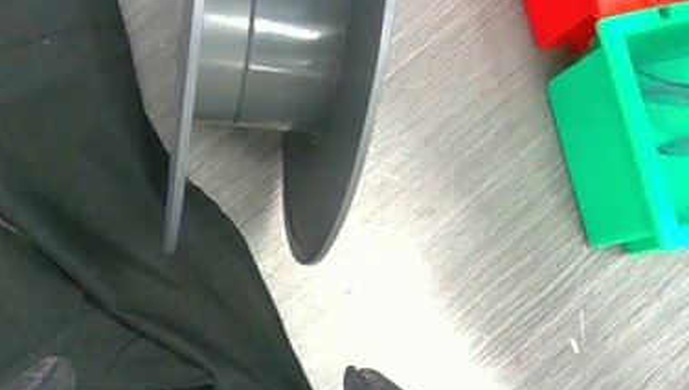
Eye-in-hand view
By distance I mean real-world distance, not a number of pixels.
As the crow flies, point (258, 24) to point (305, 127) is 5.5 cm.
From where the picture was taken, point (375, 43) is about 27.7 cm away.
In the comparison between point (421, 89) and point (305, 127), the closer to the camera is point (305, 127).
